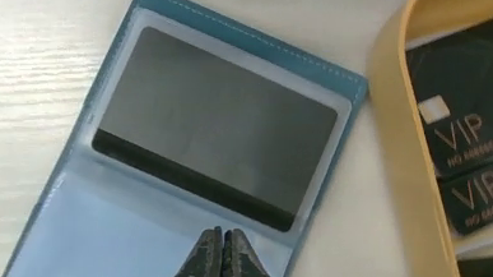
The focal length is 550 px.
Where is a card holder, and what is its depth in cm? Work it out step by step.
Position in the image: (213, 124)
Opposite edges: (61, 154), (292, 263)
Span in the image = √((292 − 61)² + (263 − 154)²) = 255 px
Physical span ≈ 10.3 cm
Distance = focal length × physical span ÷ span in the image = 550 × 10.3 ÷ 255 = 22.2 cm
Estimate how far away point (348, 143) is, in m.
0.234
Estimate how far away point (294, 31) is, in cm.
23.6
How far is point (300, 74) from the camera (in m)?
0.228
